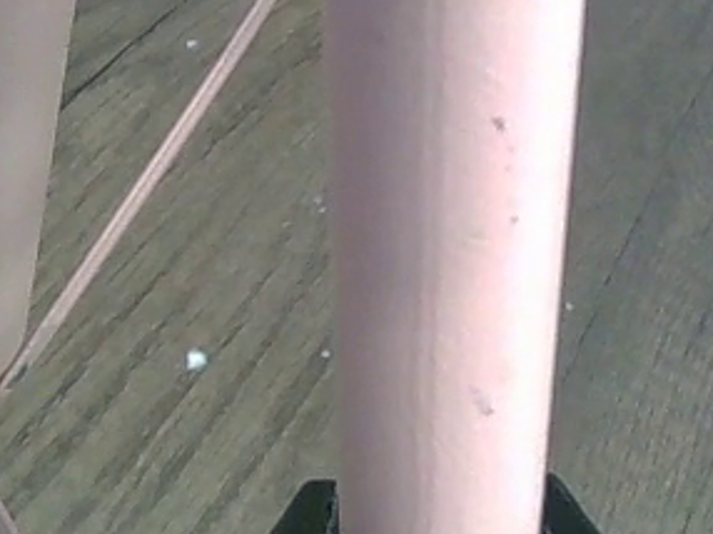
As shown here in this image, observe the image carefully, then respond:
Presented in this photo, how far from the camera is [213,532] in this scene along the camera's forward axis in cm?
24.1

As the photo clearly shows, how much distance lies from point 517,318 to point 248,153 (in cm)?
24.1

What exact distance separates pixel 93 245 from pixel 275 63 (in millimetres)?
89

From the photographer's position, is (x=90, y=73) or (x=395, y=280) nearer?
(x=395, y=280)

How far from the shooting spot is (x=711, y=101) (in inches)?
14.88

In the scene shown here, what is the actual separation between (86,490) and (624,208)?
197 mm

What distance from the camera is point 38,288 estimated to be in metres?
0.255

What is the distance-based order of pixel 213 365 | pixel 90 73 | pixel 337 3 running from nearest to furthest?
pixel 337 3 < pixel 213 365 < pixel 90 73

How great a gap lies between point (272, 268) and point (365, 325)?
0.219 metres

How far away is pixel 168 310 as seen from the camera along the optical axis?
0.263 metres

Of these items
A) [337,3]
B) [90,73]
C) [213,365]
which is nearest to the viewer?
[337,3]

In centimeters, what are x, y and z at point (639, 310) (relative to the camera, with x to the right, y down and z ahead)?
(9.2, 1.4, 31.5)

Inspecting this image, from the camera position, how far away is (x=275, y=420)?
259mm

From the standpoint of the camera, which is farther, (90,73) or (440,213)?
(90,73)

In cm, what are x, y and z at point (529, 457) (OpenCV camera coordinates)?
(1.2, 1.3, 6.8)

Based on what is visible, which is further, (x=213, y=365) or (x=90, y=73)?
(x=90, y=73)

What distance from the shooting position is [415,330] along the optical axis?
0.060 meters

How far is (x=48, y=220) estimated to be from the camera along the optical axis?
0.264 meters

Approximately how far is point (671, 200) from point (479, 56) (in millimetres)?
312

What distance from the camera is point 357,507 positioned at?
0.229 ft

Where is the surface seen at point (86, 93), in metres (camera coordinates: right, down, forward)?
(-0.078, -0.051, 0.286)

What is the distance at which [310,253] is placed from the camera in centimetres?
28.6
